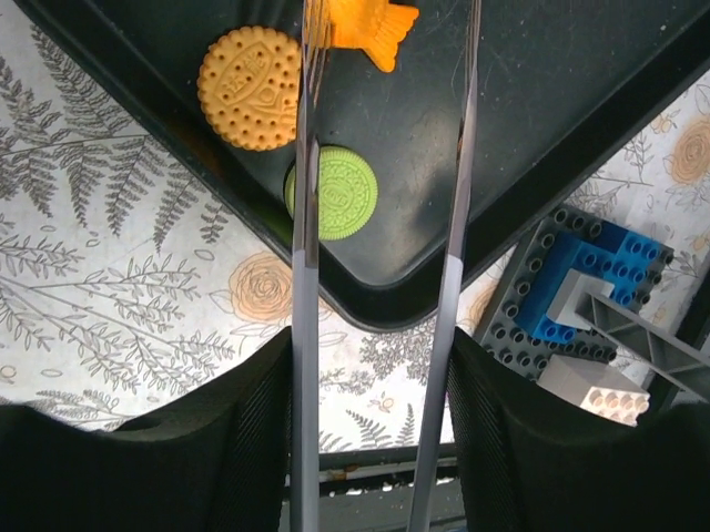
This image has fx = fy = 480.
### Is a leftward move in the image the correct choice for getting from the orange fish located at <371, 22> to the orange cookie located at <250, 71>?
yes

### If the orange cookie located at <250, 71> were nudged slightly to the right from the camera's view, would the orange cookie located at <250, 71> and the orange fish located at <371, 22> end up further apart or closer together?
closer together

